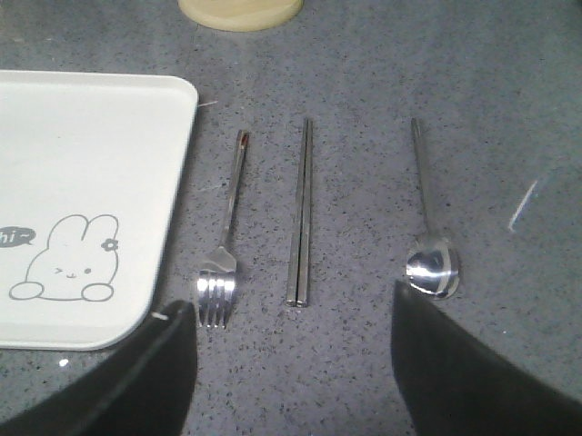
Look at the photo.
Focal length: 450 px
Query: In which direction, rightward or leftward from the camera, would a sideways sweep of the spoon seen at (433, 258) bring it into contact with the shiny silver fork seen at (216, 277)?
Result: leftward
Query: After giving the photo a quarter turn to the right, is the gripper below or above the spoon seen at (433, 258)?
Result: above
